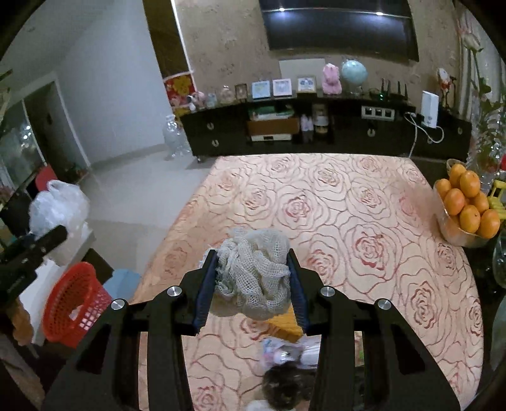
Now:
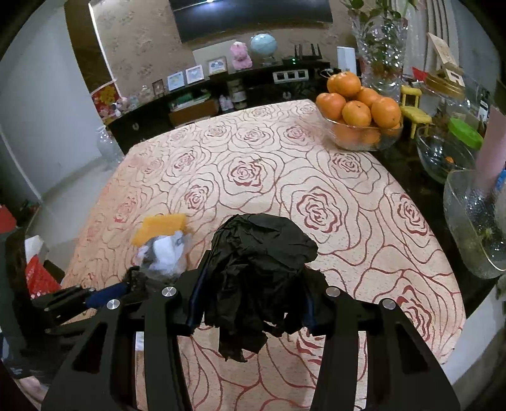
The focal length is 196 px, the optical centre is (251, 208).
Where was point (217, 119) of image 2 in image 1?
[324, 159]
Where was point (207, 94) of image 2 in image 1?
[291, 111]
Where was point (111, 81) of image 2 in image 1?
[188, 71]
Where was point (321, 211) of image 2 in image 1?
[425, 307]
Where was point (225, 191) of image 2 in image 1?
[352, 268]
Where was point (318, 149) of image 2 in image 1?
[427, 235]
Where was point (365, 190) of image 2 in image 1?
[455, 289]
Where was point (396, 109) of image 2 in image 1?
[497, 225]
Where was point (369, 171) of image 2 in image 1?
[460, 270]
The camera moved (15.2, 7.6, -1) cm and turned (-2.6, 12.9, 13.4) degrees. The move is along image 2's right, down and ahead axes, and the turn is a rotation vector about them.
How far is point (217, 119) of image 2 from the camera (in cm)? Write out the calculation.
Match in image 1: (324, 159)
Lens distortion: too large to triangulate
Depth ≈ 54.9 cm
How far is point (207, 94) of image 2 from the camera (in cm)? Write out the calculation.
Match in image 1: (291, 111)
Lens distortion: too large to triangulate
Depth ≈ 120.6 cm
